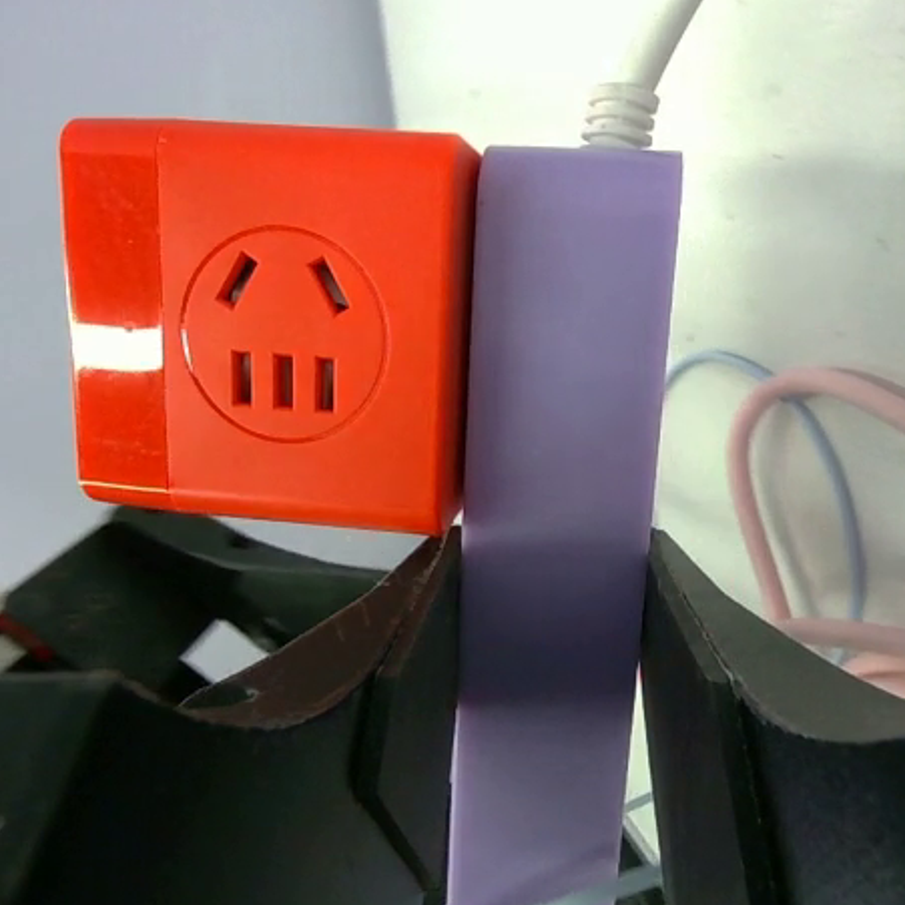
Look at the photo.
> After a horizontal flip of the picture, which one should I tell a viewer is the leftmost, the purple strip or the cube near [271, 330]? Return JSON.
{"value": "the purple strip"}
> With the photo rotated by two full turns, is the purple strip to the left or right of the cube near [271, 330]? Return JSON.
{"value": "right"}
